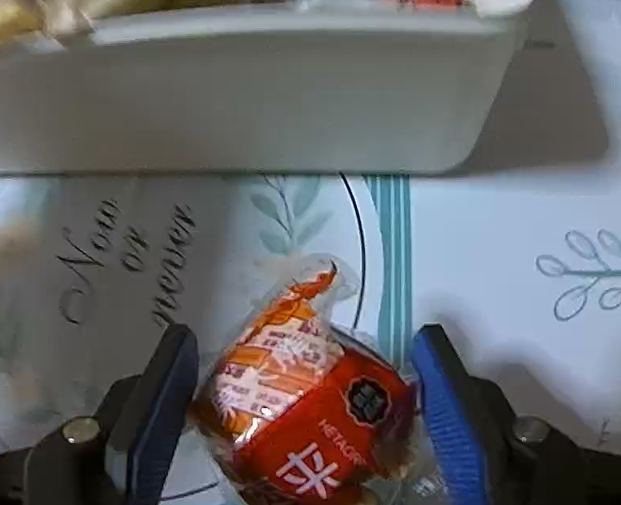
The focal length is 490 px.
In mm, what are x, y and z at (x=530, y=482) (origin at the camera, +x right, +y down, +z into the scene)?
(36, 39, 69)

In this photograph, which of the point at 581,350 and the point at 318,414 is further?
the point at 581,350

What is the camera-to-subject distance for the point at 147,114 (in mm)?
168

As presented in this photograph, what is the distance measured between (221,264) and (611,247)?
16.2 cm

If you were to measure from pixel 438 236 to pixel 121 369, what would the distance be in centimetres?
13.5

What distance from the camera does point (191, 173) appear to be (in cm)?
21.4

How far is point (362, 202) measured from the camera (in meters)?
0.199

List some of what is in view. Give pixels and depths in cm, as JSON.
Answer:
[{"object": "bin", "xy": [183, 97], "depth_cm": 15.9}, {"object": "red snack", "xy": [311, 425], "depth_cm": 10.0}]

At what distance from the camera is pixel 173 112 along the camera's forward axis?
0.167 meters

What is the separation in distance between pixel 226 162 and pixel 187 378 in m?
0.111

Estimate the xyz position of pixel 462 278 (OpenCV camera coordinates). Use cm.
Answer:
(5.7, 1.0, 18.0)

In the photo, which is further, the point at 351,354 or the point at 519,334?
the point at 519,334

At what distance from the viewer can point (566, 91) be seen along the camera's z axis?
213 mm

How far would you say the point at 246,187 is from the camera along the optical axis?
20.7cm

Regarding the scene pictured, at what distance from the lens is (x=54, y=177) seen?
0.222 m

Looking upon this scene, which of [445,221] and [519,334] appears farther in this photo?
[445,221]

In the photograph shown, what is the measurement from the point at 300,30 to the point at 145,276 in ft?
0.391

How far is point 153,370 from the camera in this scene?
97 mm
